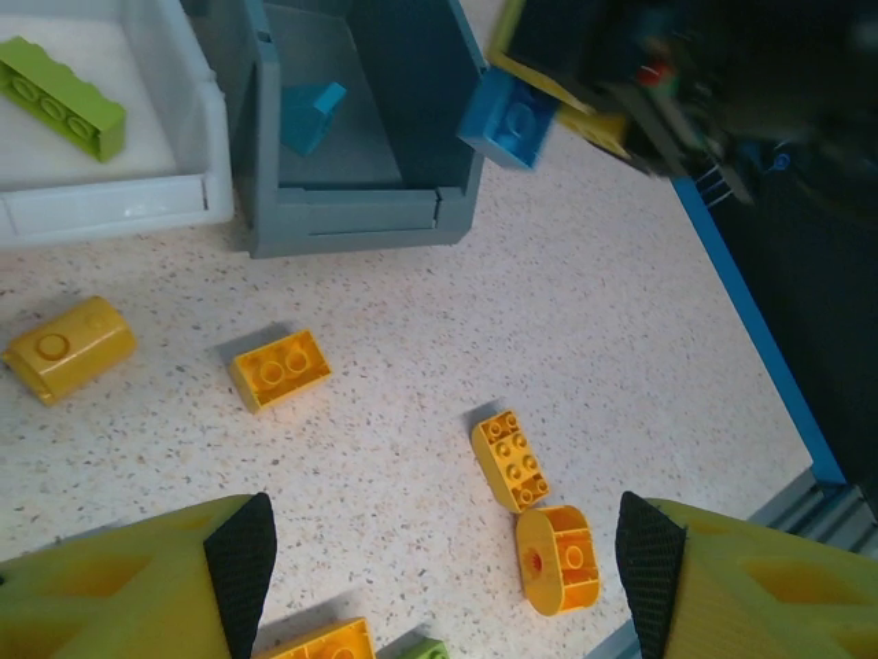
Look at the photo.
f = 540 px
<question>To pan the camera from the squat orange block at column 280, row 368 toward the long lime green brick at column 63, row 96, which way should it not turn, right or left?</question>
<answer>right</answer>
<question>Name the side of the long lime green brick at column 63, row 96 where the squat orange block at column 280, row 368 isn't, right or left.</question>
<answer>left</answer>
<question>If this photo were turned upside down, which would then appear higher in it: the squat orange block at column 280, row 368 or the long lime green brick at column 63, row 96?</question>
<answer>the squat orange block</answer>
<question>If the image were displayed upside down on a monitor, which of the squat orange block at column 280, row 368 or the long lime green brick at column 63, row 96 would a viewer see further up the screen?</question>
<answer>the squat orange block</answer>
